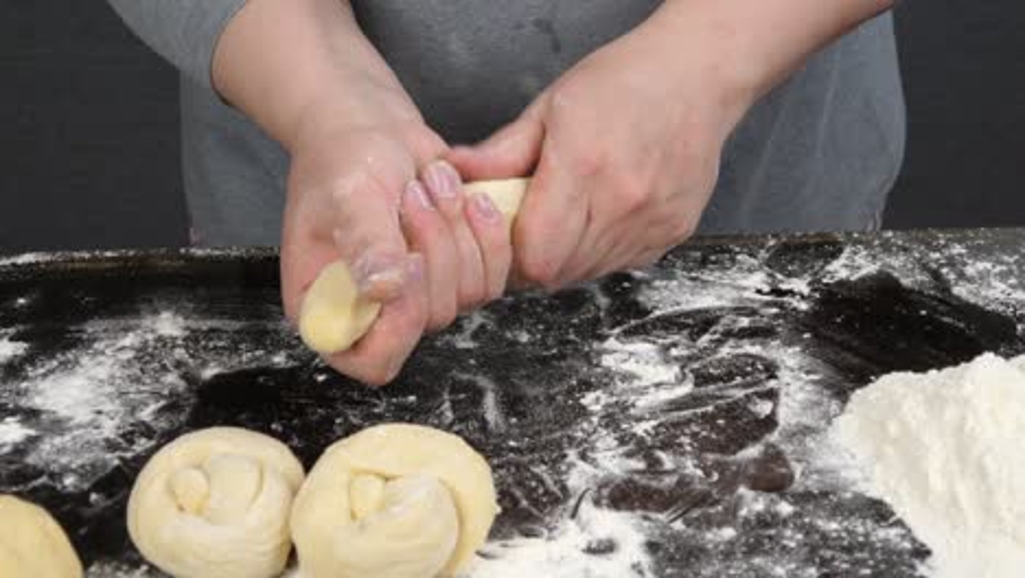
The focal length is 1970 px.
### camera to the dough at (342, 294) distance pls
89.7 centimeters

